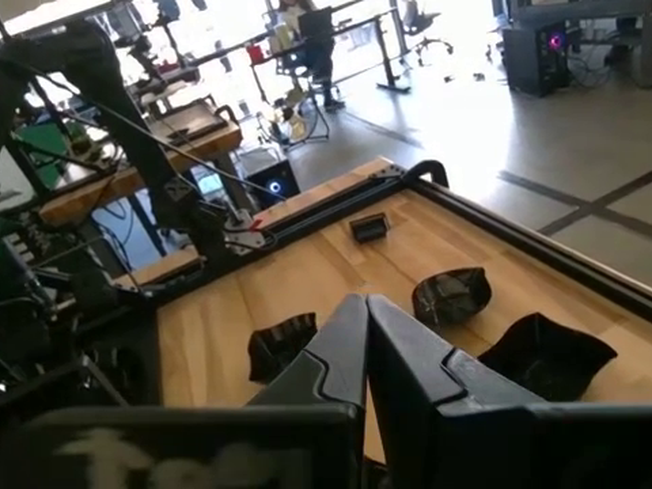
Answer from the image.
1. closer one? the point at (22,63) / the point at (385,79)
the point at (22,63)
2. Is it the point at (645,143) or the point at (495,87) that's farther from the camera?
the point at (495,87)
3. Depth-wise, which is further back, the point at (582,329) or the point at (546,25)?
the point at (546,25)
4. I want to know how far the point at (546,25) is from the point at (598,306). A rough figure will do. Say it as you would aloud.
eleven feet
